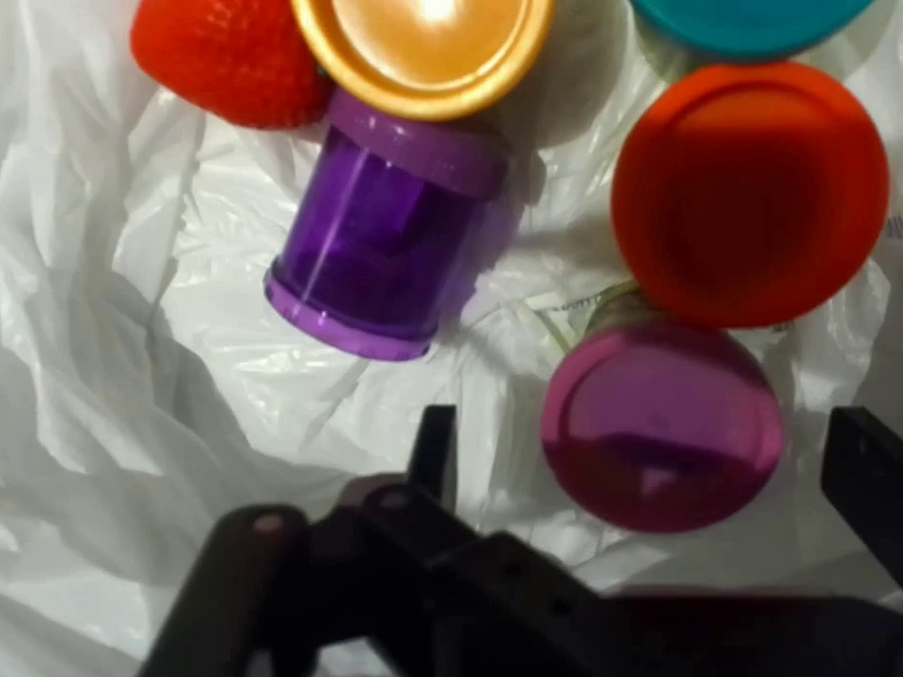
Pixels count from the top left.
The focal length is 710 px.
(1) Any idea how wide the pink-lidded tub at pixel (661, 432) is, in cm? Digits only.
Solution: 5.3
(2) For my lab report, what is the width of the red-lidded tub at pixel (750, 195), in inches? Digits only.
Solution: 2.1
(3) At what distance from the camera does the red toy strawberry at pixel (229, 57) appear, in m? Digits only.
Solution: 0.154
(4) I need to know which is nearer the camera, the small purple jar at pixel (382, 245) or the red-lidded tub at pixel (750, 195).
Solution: red-lidded tub
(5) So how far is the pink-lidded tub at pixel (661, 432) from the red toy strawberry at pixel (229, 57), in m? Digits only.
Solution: 0.127
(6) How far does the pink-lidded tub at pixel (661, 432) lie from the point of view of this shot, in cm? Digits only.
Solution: 16.0
